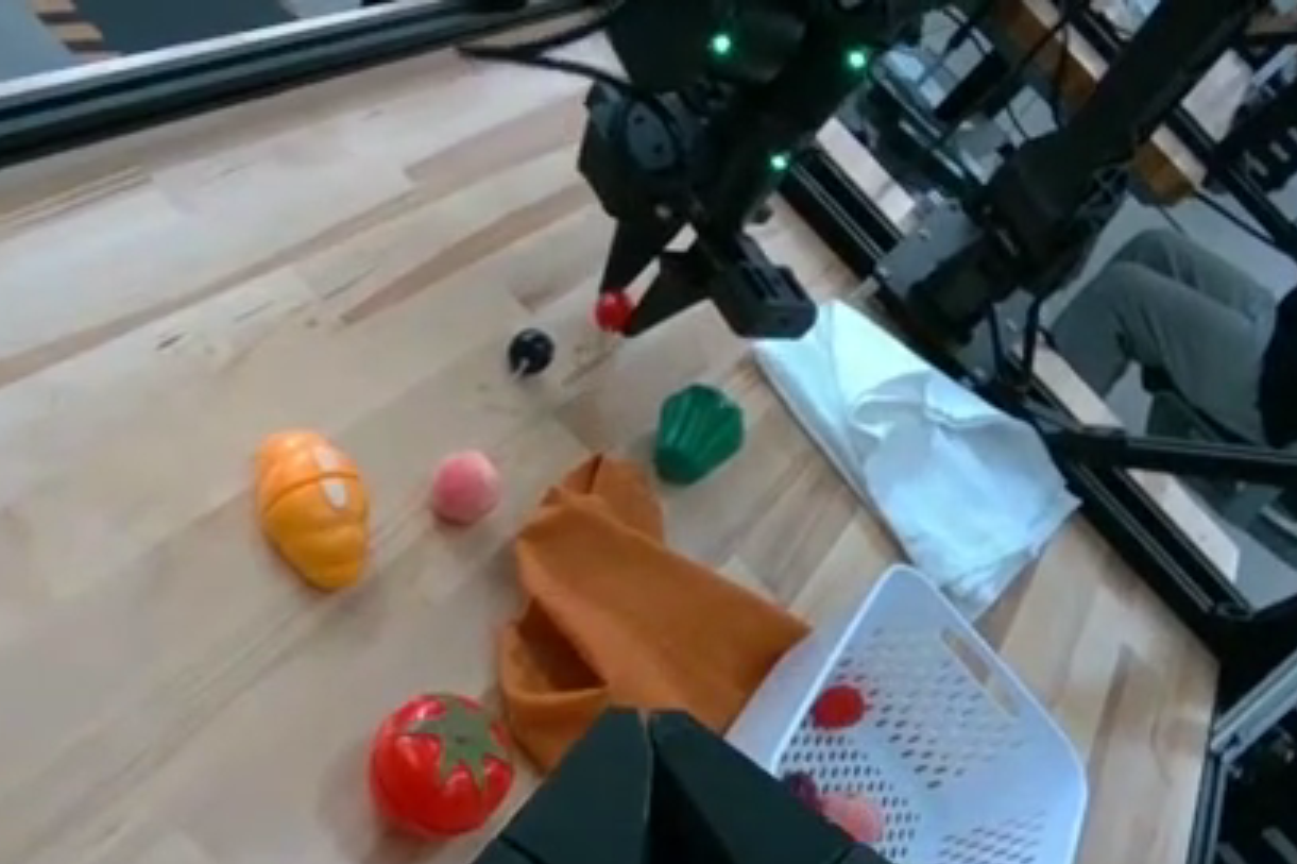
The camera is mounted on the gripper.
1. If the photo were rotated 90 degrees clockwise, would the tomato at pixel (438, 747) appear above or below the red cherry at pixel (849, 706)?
above
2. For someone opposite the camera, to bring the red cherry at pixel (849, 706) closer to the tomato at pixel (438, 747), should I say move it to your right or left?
right
